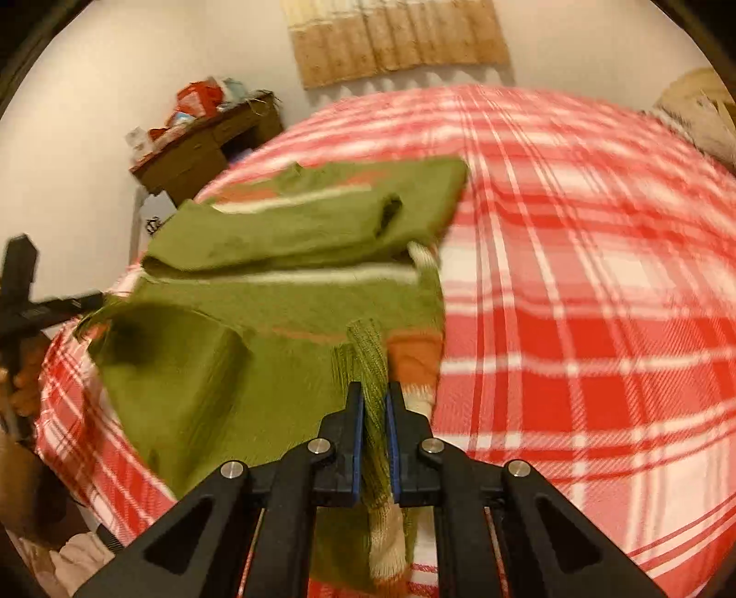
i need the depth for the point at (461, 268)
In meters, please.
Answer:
~0.189 meters
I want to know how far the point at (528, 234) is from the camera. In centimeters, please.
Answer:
~19.5 centimeters
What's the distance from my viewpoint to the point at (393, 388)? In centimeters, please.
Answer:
~10.6 centimeters
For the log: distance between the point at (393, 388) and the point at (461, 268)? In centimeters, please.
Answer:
~11.5 centimeters
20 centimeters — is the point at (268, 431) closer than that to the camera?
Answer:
yep
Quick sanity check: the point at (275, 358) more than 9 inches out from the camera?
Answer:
nope
